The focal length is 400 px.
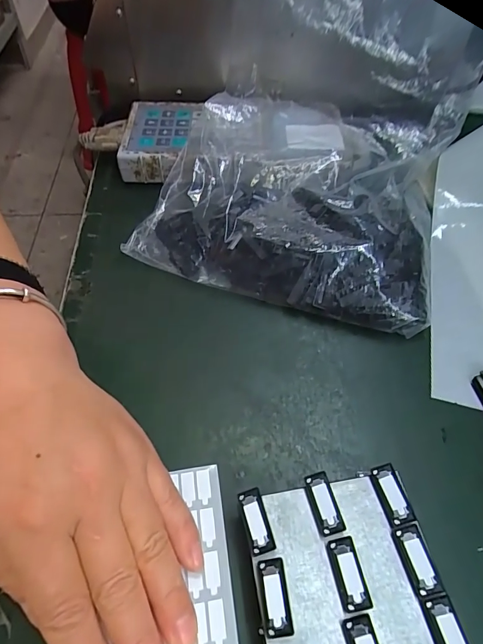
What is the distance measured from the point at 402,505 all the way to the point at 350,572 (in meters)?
0.039

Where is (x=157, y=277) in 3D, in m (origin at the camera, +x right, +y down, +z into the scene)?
(-0.062, -0.033, 0.295)

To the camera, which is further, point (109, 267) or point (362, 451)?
point (109, 267)

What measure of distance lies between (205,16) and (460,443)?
429mm

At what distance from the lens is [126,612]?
159 millimetres

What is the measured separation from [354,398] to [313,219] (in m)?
0.135

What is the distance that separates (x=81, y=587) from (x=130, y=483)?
4.1cm

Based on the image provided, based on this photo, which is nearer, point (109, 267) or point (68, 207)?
point (109, 267)

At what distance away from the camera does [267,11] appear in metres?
0.349

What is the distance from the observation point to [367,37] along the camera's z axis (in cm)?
32.6

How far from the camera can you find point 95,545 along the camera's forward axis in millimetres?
159

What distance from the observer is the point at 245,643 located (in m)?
0.174

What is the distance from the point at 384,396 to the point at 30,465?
0.191 metres

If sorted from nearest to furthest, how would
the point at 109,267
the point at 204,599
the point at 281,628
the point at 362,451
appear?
the point at 281,628, the point at 204,599, the point at 362,451, the point at 109,267

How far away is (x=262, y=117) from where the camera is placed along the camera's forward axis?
381 millimetres

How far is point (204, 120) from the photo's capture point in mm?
356

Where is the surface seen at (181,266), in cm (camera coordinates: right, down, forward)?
(-4.4, -4.1, 29.6)

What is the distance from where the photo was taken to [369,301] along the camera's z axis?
0.848 feet

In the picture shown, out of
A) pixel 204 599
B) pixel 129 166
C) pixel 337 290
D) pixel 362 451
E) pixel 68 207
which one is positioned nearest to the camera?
pixel 204 599

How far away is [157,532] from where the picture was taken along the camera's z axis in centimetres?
17.7

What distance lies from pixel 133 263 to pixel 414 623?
0.267 m

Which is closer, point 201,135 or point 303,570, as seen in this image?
point 303,570

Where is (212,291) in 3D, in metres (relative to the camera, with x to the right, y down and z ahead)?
(-0.020, -0.022, 0.286)
